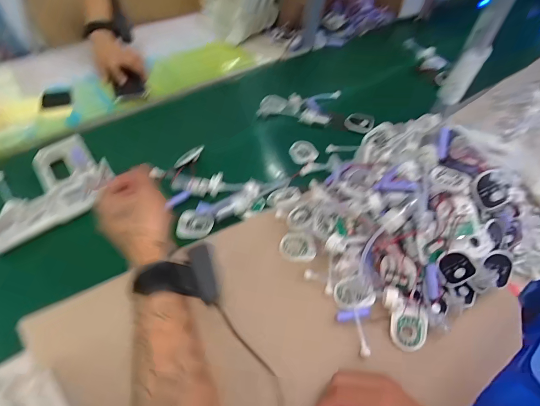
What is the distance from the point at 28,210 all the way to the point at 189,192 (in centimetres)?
25.4

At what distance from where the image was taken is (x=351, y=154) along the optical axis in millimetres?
721

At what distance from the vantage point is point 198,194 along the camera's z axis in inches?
23.65

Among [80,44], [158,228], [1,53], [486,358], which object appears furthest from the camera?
[80,44]

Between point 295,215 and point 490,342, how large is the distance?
0.346 metres

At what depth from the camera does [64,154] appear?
63.0cm

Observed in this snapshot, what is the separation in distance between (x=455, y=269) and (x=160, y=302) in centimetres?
39.7

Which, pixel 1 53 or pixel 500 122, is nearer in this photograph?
pixel 500 122

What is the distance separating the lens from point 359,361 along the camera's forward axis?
1.478 ft

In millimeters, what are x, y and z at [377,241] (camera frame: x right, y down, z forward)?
(154, 56, 475)

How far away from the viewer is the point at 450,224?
45.1 centimetres

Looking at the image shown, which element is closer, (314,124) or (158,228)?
(158,228)

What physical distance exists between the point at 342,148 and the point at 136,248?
48.8 centimetres

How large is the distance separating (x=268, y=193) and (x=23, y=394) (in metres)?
0.433

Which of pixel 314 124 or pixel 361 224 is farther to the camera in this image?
pixel 314 124

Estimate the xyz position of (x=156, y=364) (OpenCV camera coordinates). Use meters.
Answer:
(-0.103, 0.146, 0.299)

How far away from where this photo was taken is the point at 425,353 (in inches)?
17.94

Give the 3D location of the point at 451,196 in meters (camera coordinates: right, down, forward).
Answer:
(0.254, -0.009, 0.465)

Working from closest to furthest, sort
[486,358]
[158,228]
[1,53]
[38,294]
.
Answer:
1. [158,228]
2. [486,358]
3. [38,294]
4. [1,53]

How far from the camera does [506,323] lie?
1.675 ft

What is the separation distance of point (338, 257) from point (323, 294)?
61mm

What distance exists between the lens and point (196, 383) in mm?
300

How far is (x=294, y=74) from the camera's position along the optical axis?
118.0cm
